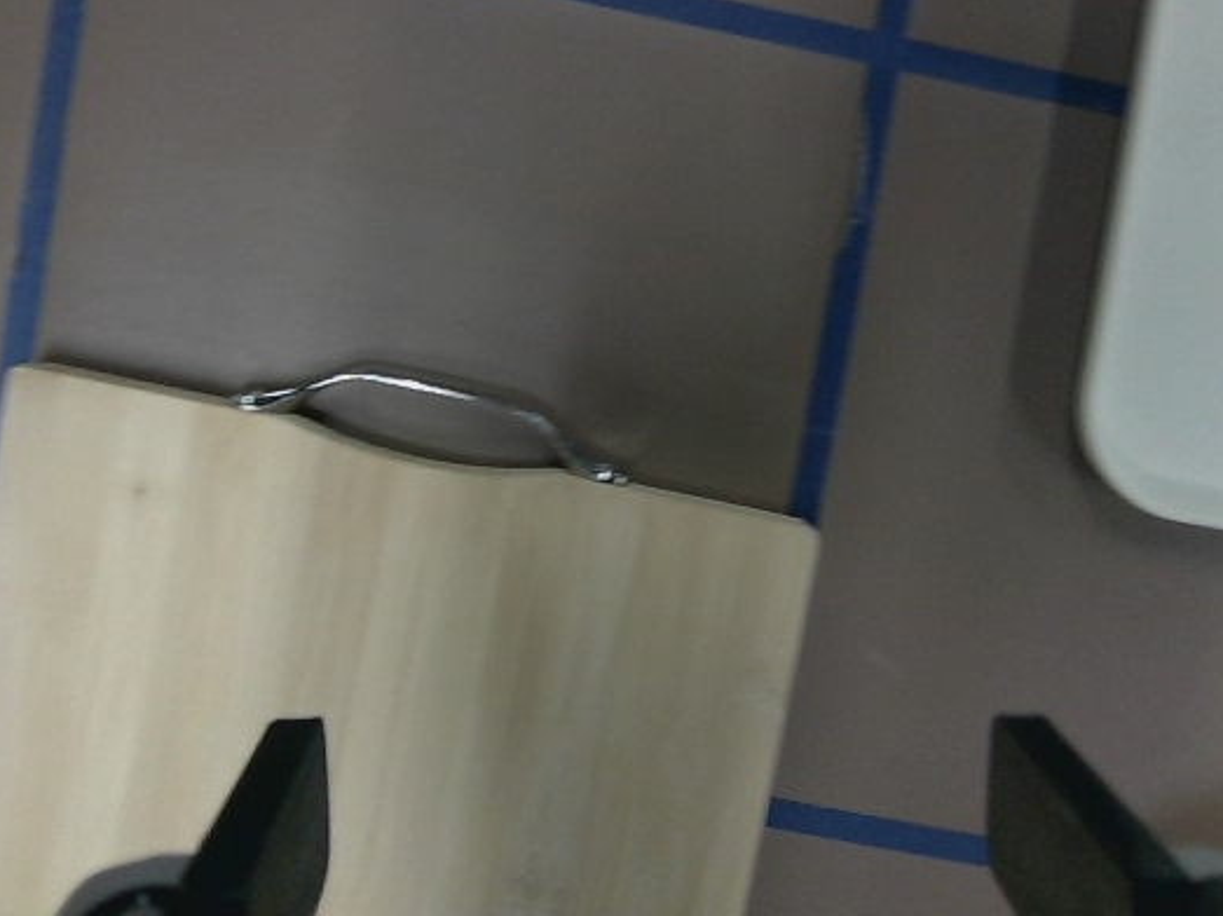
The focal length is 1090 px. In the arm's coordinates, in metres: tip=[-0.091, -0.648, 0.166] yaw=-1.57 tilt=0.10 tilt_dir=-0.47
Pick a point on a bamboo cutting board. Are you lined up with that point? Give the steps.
Bamboo cutting board: at (544, 659)
Going straight down, the gripper lands at: (585, 542)
Error right in the image ≈ -0.012 m
Error up in the image ≈ -0.035 m
Image right, in the arm's axes = (cos(yaw), sin(yaw)) = (cos(-1.57), sin(-1.57)) = (0.001, -1.000)
Image up, in the arm's axes = (-sin(yaw), cos(yaw)) = (1.000, 0.001)
Move = error right × image right + error up × image up = -0.012 × (0.001, -1.000) + (-0.035) × (1.000, 0.001) = (-0.035, 0.012) m
Goal = tip + move = (-0.091, -0.648) + (-0.035, 0.012) = (-0.126, -0.636) m
Length of the move = √((-0.035)² + 0.012²) = 0.037 m
Lined up (within 0.02 m)? 0.037 ≥ 0.02, so no
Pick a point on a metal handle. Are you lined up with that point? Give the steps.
Metal handle: at (570, 453)
Going straight down, the gripper lands at: (585, 542)
Error right in the image ≈ -0.003 m
Error up in the image ≈ 0.025 m
Image right, in the arm's axes = (cos(yaw), sin(yaw)) = (cos(-1.57), sin(-1.57)) = (0.001, -1.000)
Image up, in the arm's axes = (-sin(yaw), cos(yaw)) = (1.000, 0.001)
Move = error right × image right + error up × image up = -0.003 × (0.001, -1.000) + 0.025 × (1.000, 0.001) = (0.025, 0.003) m
Goal = tip + move = (-0.091, -0.648) + (0.025, 0.003) = (-0.066, -0.645) m
Length of the move = √(0.025² + 0.003²) = 0.025 m
Lined up (within 0.02 m)? 0.025 ≥ 0.02, so no
